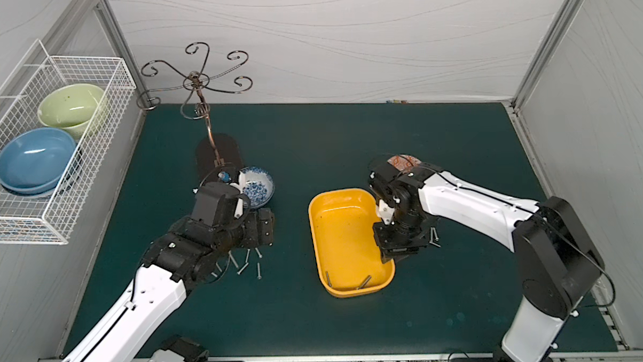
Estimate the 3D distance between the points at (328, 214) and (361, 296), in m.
0.208
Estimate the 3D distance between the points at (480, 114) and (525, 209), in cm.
76.8
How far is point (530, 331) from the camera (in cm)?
58.5
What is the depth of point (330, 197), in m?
0.946
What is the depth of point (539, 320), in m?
0.549
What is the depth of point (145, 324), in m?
0.476
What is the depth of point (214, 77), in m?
0.841
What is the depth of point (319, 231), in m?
0.936
